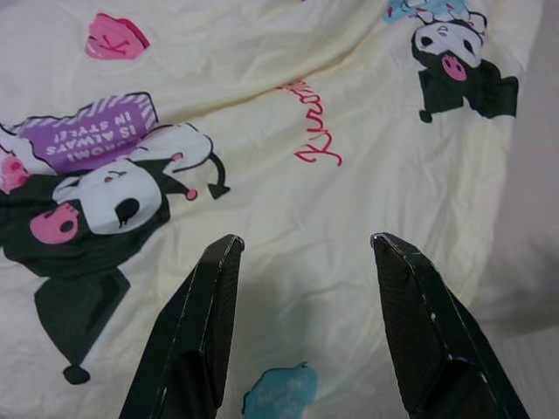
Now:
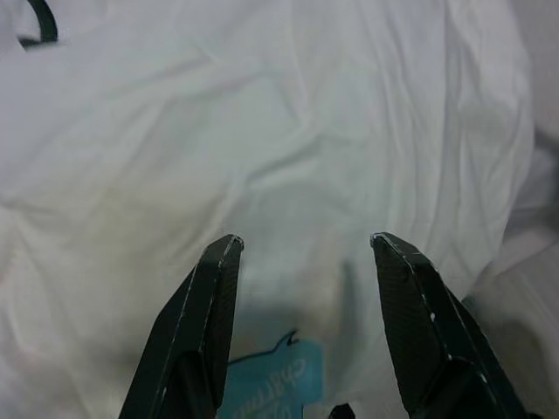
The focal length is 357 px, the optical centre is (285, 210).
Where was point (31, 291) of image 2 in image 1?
hidden
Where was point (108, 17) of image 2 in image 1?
[252, 188]
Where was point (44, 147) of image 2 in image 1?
hidden
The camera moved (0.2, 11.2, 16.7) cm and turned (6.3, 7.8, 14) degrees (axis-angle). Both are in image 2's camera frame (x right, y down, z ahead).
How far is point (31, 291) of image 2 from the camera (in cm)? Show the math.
In image 1: hidden, so can't triangulate
Depth ≈ 11.1 cm
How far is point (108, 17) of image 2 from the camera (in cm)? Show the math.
In image 1: (252, 188)
Lens distortion: small
Without the rotation = (252, 188) rotated by (-6.3, -7.8, -14) degrees = (203, 242)
Parallax in y = 242 − 17 = 225 px
Pixels from centre = 242 − 210 = 32 px
Depth = (focal length × move down − pixels from centre × move ahead) ÷ parallax = (357 × 11.2 − 32 × 16.7) ÷ 225 = (3998.4 − 534.4) ÷ 225 = 3464 ÷ 225 = 15.4 cm
